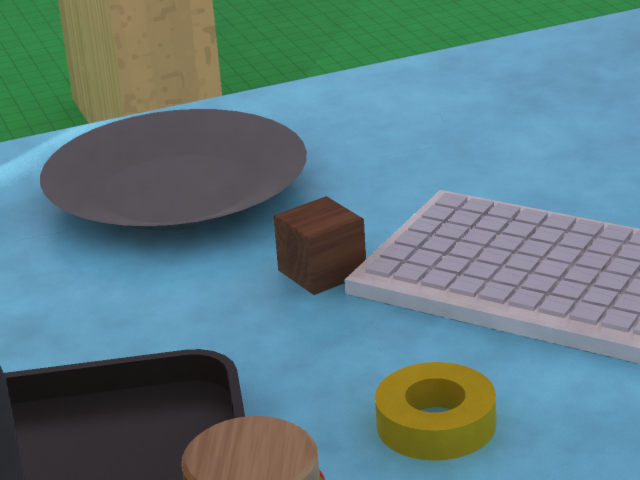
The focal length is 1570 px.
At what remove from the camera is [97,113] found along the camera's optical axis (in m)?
2.85

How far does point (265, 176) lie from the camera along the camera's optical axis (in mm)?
1096

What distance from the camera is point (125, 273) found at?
1.00 m

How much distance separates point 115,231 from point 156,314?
0.388ft

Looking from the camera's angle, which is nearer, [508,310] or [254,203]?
[508,310]

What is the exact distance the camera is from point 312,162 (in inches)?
44.52

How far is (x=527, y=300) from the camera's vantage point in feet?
2.99

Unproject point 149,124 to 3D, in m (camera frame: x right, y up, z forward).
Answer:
(-0.127, 0.086, 1.162)

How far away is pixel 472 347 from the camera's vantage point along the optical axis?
90.1cm

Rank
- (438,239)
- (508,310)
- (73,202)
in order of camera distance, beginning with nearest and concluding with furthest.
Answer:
(508,310) < (438,239) < (73,202)

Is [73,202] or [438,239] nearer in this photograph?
[438,239]

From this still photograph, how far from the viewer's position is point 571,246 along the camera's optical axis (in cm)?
96.4

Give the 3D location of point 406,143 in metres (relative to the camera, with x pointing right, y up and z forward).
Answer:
(0.064, 0.071, 1.149)

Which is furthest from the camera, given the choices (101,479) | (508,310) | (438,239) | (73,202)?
(73,202)

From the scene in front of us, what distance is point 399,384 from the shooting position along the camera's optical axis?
83.8 centimetres

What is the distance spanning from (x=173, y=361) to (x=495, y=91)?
44.9cm

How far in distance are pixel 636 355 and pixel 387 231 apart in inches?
8.63

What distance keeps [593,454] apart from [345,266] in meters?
0.23

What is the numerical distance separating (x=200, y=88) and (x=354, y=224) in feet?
5.67

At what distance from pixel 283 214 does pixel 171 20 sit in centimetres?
166.1

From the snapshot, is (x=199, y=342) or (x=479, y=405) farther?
(x=199, y=342)

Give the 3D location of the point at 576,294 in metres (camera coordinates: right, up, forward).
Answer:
(0.150, -0.032, 0.913)

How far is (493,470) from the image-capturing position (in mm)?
798
